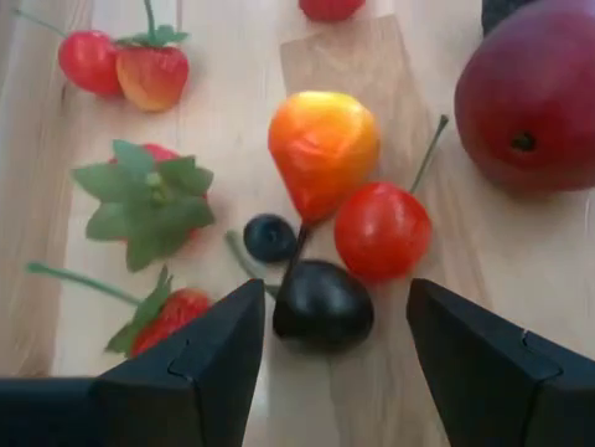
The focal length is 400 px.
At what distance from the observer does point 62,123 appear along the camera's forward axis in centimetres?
17.0

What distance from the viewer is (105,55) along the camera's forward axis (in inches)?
6.06

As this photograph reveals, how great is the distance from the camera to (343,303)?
0.101 meters

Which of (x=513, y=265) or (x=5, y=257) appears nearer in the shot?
(x=513, y=265)

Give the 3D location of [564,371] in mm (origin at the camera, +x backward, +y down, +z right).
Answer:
(-59, 22, 40)

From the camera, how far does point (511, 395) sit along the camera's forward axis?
63 mm

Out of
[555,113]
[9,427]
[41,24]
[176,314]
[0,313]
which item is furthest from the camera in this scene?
[41,24]

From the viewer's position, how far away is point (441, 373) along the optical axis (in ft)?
0.285

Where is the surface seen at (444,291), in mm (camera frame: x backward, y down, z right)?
(-96, 16, 36)

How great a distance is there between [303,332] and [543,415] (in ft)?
0.187

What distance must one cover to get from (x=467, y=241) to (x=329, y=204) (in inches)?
1.62

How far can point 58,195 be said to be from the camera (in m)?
0.155

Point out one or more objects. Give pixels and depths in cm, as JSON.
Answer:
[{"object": "orange-yellow fruit", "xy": [322, 142], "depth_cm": 10.9}, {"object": "blueberry", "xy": [270, 236], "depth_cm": 11.9}, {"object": "large red round fruit", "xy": [565, 92], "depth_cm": 8.3}, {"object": "red cherry", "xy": [382, 232], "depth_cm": 10.1}, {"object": "dark cherry", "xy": [321, 304], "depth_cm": 10.0}]

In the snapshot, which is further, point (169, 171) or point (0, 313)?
point (0, 313)

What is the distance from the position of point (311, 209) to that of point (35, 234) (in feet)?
0.351

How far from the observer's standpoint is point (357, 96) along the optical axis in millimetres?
141

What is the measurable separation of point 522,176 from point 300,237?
2.45 inches

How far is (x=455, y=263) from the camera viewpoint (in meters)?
0.112
